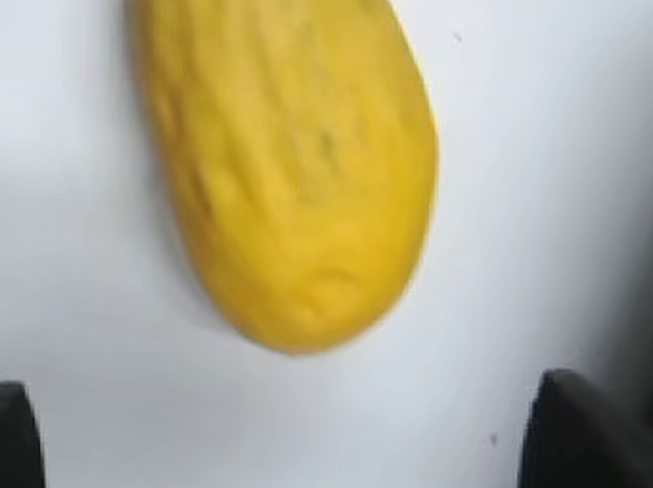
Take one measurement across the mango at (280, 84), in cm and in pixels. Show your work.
Physical span: about 5.6 cm
Opposite edges: (147, 124), (408, 46)
Span in the image = sqrt((408 - 147)^2 + (124 - 46)^2) = 272 px
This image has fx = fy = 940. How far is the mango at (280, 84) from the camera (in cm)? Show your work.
Distance = focal length * physical span / span in the image = 940 * 5.6 / 272 = 19.4 cm
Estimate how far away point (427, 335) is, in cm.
24.9
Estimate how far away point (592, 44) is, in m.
0.246
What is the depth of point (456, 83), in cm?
24.1
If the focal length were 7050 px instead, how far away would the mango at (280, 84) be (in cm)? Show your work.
Distance = focal length * physical span / span in the image = 7050 * 5.6 / 272 = 145.1 cm
